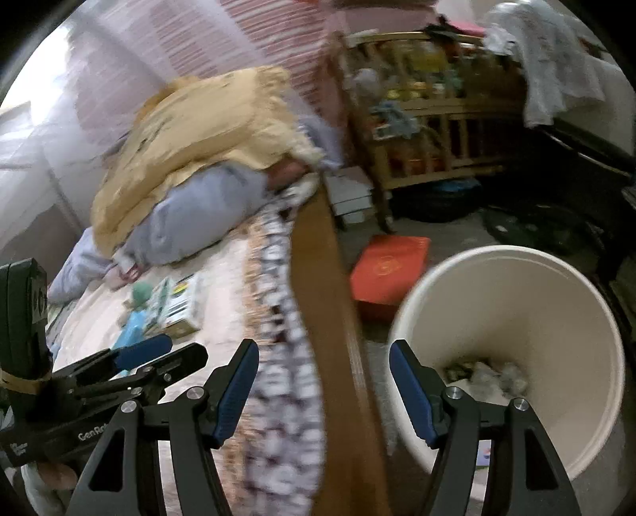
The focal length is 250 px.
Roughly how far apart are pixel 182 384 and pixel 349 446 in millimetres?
192

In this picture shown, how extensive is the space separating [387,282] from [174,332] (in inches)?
23.07

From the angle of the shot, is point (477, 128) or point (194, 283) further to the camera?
point (477, 128)

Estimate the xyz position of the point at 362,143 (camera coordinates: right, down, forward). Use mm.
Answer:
(202, -656, 1025)

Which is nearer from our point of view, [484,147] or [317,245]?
[317,245]

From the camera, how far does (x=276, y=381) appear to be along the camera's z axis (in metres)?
0.188

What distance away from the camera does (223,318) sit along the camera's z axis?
29.0cm

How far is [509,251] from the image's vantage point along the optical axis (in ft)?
0.730

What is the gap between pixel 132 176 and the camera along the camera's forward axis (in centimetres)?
38.5

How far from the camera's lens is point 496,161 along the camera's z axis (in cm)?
76.5

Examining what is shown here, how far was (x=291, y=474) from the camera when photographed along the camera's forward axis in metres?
0.136

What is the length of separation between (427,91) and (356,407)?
0.953 meters

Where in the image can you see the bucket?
(556, 301)

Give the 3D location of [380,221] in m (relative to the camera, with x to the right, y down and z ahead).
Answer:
(0.267, -0.269, 1.049)

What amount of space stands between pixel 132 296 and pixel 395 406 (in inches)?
19.26

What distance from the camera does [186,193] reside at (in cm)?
35.7

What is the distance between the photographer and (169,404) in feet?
0.225

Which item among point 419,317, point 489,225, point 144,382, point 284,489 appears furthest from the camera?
point 489,225
